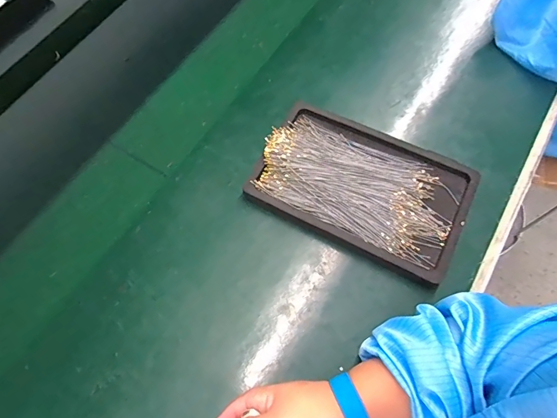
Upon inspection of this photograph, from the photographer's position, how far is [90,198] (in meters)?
0.479

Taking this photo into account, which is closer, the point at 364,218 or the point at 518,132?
the point at 364,218

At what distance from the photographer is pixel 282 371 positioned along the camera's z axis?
379mm

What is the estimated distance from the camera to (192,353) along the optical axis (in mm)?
394

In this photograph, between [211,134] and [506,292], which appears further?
[506,292]

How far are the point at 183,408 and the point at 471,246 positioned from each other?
35.9 cm

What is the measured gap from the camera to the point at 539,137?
0.492 meters

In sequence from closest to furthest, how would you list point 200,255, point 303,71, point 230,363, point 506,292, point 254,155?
point 230,363, point 200,255, point 254,155, point 303,71, point 506,292

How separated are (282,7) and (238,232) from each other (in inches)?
15.26

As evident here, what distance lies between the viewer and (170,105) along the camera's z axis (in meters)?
0.546

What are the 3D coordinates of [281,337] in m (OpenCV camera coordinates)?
(0.002, 0.138, 0.395)

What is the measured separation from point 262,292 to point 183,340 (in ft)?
0.329

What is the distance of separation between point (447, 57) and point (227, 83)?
32.4 centimetres

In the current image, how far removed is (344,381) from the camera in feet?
1.048

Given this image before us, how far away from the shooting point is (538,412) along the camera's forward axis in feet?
0.728

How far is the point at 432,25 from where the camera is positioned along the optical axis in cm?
59.6

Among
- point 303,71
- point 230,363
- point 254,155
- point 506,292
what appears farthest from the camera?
point 506,292

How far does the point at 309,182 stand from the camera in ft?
1.457

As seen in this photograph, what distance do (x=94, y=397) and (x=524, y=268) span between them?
1208 mm

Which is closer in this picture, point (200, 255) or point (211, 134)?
point (200, 255)

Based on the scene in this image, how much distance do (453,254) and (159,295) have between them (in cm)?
33.4

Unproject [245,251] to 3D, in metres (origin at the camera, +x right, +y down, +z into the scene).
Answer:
(-0.040, 0.051, 0.435)

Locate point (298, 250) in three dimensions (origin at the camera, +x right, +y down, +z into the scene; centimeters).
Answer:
(2.3, 4.9, 43.1)
